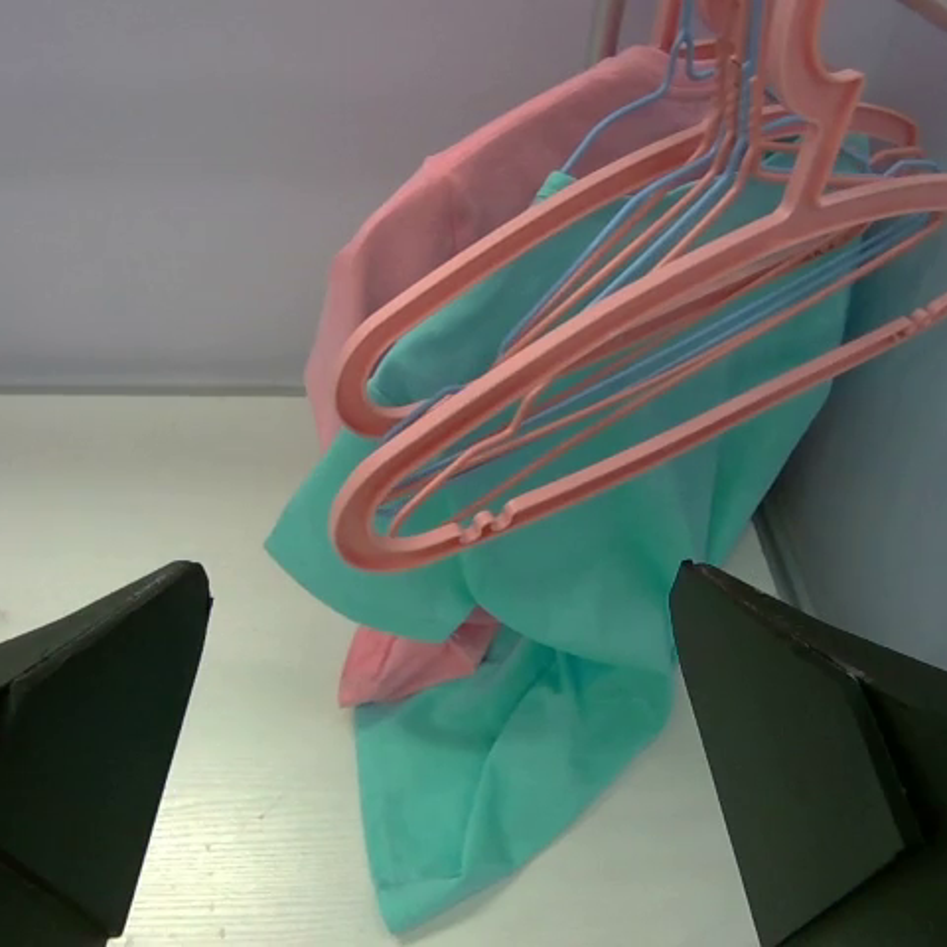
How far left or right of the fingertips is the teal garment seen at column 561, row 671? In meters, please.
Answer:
Estimate: 0.087 m to the right.
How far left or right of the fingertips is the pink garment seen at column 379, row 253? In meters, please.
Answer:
Estimate: 0.028 m to the left.
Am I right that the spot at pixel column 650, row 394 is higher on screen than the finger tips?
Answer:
Yes.
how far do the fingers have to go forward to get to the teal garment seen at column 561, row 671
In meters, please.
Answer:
Estimated 0.169 m.
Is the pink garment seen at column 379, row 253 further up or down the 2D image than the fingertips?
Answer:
The pink garment seen at column 379, row 253 is further up in the 2D image.
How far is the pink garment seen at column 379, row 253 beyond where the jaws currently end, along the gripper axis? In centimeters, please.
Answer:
The pink garment seen at column 379, row 253: 23.9 cm.
